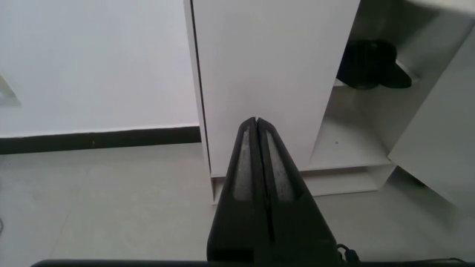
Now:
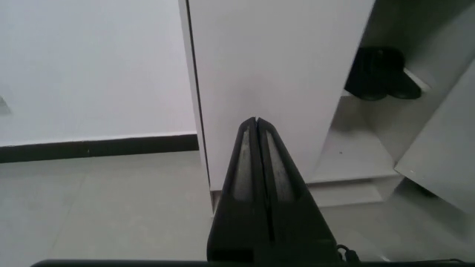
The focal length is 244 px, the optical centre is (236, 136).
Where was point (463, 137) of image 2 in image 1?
[449, 123]
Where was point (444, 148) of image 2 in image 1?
[432, 135]
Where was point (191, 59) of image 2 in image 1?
[196, 47]
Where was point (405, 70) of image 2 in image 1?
[397, 61]
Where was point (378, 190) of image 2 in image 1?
[372, 178]
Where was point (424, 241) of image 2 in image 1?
[415, 226]
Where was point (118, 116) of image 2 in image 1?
[122, 109]
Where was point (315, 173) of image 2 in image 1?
[311, 162]
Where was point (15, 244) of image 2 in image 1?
[24, 230]
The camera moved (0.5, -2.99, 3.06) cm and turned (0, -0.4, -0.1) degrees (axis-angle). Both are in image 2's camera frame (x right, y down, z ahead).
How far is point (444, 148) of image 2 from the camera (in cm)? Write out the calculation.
Same point in image 1: (432, 135)
Lens distortion: small
Without the rotation = (432, 135) rotated by (0, 0.4, 0.1) degrees = (435, 135)
Disparity in y = 135 - 148 = -13 px
Pixels from centre = 135 - 136 = -1 px
Depth = (focal length * move down - pixels from centre * move ahead) / disparity = (244 * (-2.99) - (-1) * 3.06) / (-13) = (-729.56 - (-3.06)) / (-13) = -726.5 / (-13) = 55.9 cm
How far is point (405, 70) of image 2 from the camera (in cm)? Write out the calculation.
Same point in image 1: (397, 61)
Lens distortion: small
Without the rotation = (397, 61) rotated by (0, 0.4, 0.1) degrees = (400, 61)
Disparity in y = 61 - 70 = -9 px, too small to triangulate
Depth ≈ 62.6 cm
